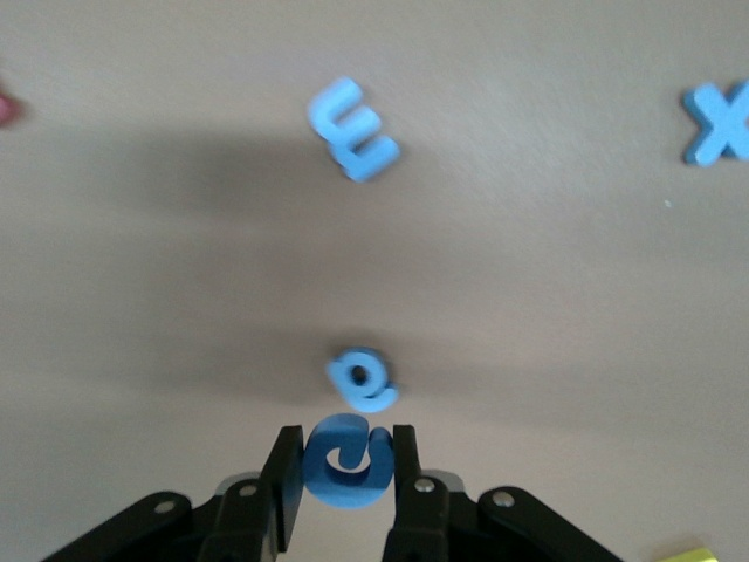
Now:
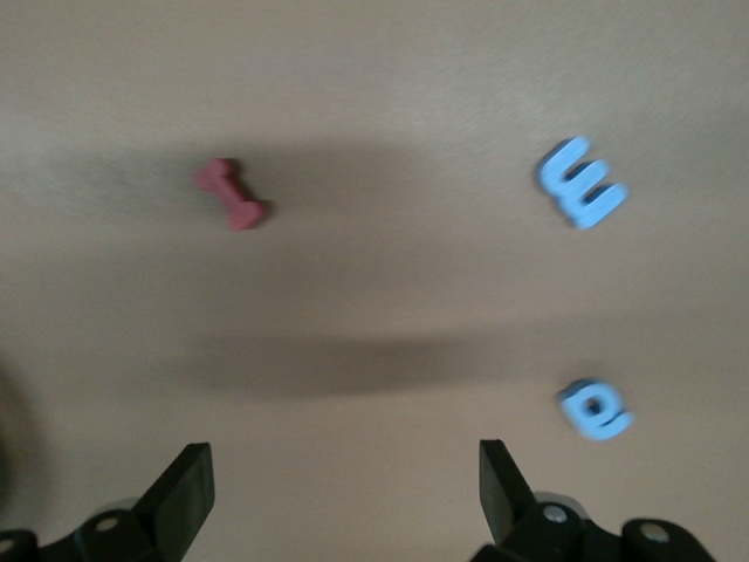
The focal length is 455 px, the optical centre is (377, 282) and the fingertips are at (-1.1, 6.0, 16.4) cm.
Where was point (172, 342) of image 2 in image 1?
out of view
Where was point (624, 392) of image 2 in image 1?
[393, 369]
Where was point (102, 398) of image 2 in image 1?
out of view
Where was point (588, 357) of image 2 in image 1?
[363, 326]
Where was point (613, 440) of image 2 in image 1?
[375, 415]
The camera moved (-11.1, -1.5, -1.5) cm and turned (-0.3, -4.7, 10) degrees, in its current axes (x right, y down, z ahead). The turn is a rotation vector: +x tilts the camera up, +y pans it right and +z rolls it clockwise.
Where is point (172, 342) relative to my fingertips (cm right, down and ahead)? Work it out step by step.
Same point in image 1: out of view, so can't triangulate
Depth ≈ 23.3 cm
Right of the camera = (x - centre x) · depth / focal length = (172 - 377) · 23.3 / 455 = -10.5 cm
Down from the camera = (y - centre y) · depth / focal length = (342 - 282) · 23.3 / 455 = 3.1 cm
From the fingertips = (right, down, depth) - fingertips = (-10.5, 3.1, 23.3) - (-1.1, 6.0, 16.4) = (-9.4, -2.9, 6.9) cm
Would the fingertips close on that exact spot? no
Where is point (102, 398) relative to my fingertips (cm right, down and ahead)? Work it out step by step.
Same point in image 1: out of view, so can't triangulate
Depth ≈ 24.4 cm
Right of the camera ≈ -14.9 cm
Down from the camera ≈ 6.3 cm
From the fingertips = (right, down, depth) - fingertips = (-14.9, 6.3, 24.4) - (-1.1, 6.0, 16.4) = (-13.8, 0.3, 8.0) cm
Would the fingertips close on that exact spot? no
